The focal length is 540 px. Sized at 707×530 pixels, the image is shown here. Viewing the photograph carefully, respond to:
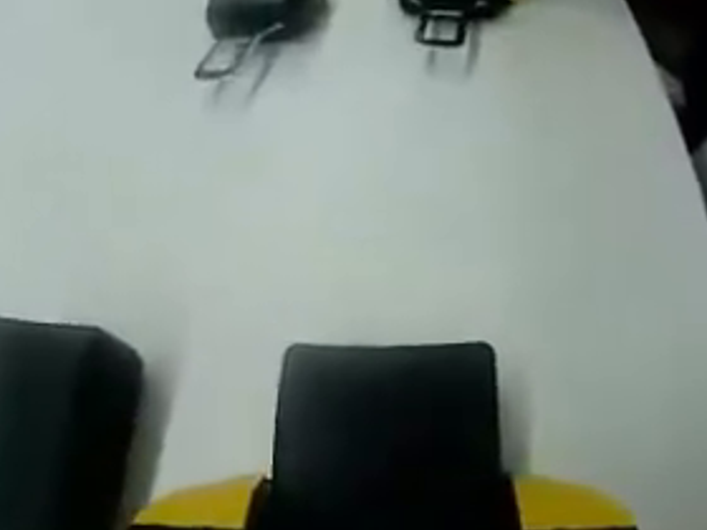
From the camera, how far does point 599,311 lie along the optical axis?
0.15 meters

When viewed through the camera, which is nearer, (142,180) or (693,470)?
(693,470)

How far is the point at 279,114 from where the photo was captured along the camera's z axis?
0.687ft

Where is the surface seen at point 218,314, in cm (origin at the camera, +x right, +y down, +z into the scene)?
(-4.3, 1.6, 16.5)

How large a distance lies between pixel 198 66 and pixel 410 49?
9.9 cm

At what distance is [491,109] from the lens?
19.7 centimetres

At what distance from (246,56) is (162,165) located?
0.220 ft

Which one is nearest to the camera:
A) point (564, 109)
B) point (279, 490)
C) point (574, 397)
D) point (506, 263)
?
point (279, 490)

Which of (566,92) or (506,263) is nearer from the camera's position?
(506,263)

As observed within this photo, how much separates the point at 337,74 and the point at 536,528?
19.0 cm

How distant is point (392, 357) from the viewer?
0.11 m

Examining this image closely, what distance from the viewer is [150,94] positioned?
0.756ft

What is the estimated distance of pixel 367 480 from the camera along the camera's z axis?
101 millimetres

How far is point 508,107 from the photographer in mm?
196

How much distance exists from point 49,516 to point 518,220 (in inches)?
6.55

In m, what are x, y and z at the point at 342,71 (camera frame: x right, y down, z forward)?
(-0.005, -0.082, 0.219)

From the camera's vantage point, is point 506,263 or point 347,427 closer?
point 347,427

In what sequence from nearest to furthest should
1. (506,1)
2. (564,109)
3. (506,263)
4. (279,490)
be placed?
(279,490)
(506,263)
(564,109)
(506,1)

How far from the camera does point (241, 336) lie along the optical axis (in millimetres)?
160

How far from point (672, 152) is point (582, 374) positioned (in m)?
0.10

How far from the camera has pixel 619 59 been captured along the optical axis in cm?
20.5

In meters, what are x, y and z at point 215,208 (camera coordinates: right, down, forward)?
(-0.050, -0.020, 0.188)
